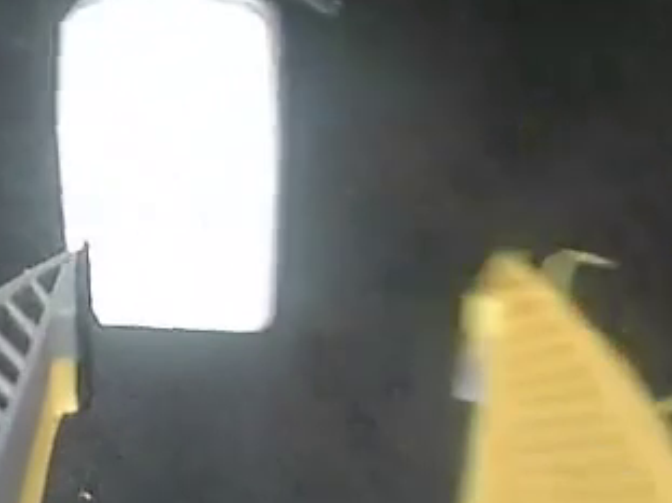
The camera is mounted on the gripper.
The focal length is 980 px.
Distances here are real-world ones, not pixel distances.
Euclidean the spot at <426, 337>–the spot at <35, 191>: 69 millimeters
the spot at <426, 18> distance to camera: 146 millimeters
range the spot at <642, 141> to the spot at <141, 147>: 75 millimeters
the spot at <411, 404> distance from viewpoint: 175 millimeters
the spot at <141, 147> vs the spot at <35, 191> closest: The spot at <141, 147>
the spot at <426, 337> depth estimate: 169 millimeters
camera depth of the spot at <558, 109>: 152 millimeters
